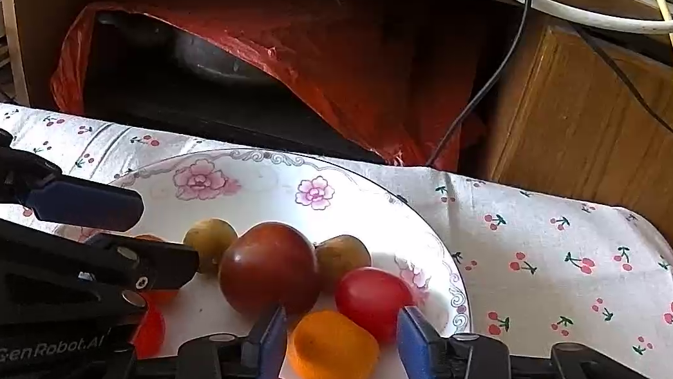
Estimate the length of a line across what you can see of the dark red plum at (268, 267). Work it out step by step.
Physical size ≈ 4.0 cm
Edges: (218, 270), (318, 266)
Size in the image = √((318 − 218)² + (270 − 266)²) = 100 px
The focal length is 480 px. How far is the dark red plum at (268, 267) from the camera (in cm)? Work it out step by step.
Depth = focal length × physical size ÷ size in the image = 480 × 4.0 ÷ 100 = 19.2 cm
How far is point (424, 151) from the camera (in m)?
0.366
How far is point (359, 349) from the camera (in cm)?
16.3
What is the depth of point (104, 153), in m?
0.264
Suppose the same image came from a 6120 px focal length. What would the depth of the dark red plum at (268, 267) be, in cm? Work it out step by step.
Depth = focal length × physical size ÷ size in the image = 6120 × 4.0 ÷ 100 = 244.8 cm
